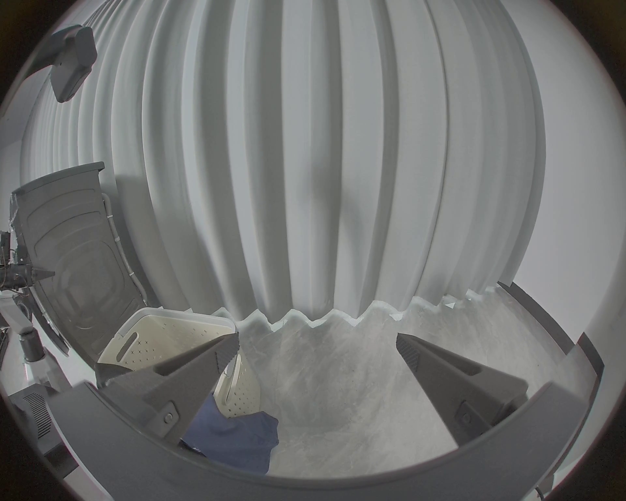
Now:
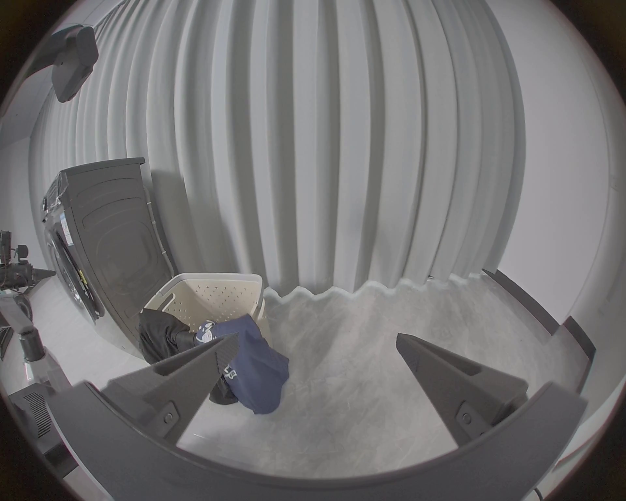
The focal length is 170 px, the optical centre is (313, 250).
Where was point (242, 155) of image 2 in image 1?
[215, 150]
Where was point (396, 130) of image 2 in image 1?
[416, 119]
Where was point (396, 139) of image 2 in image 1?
[416, 129]
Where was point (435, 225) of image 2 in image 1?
[457, 237]
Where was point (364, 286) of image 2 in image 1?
[370, 307]
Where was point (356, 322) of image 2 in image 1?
[361, 358]
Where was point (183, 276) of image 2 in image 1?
[145, 311]
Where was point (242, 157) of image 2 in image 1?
[215, 153]
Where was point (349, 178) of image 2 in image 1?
[356, 178]
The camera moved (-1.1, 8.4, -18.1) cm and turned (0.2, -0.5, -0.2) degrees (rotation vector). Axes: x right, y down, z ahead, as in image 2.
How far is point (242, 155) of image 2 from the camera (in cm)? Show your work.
Same point in image 1: (215, 150)
Lens distortion: too large to triangulate
Depth by eye ~ 65.0 cm
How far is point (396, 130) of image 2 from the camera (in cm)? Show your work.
Same point in image 1: (416, 119)
Lens distortion: too large to triangulate
Depth by eye ~ 63.0 cm
